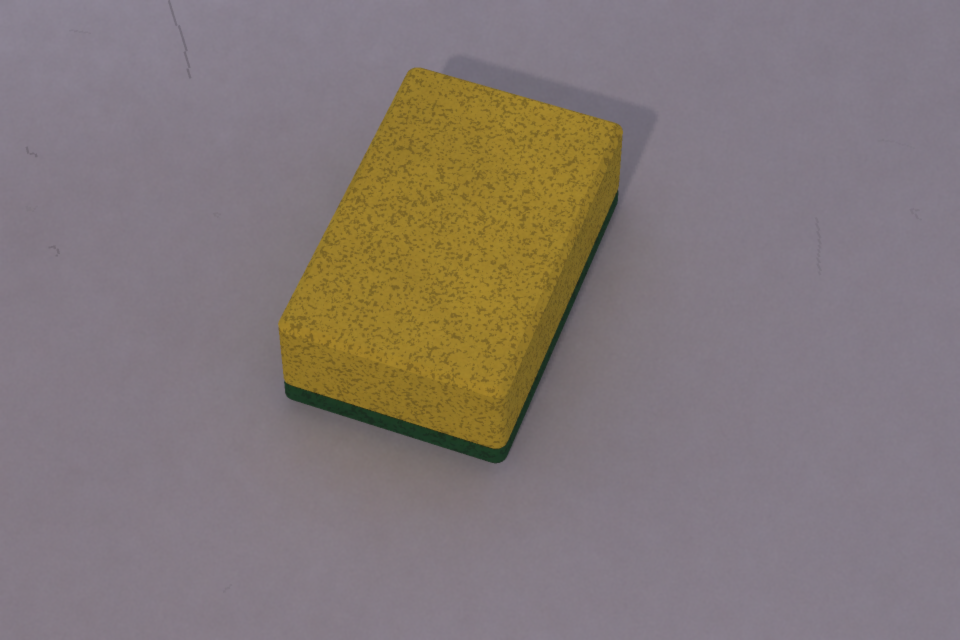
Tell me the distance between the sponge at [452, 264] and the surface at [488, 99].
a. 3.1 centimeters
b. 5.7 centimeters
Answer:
b. 5.7 centimeters
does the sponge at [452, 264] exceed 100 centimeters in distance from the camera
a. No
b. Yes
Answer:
a. No
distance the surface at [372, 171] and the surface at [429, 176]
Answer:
1.5 centimeters
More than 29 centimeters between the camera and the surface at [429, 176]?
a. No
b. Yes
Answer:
b. Yes
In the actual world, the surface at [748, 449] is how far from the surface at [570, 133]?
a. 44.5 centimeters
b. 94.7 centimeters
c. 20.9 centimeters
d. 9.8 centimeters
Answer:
d. 9.8 centimeters
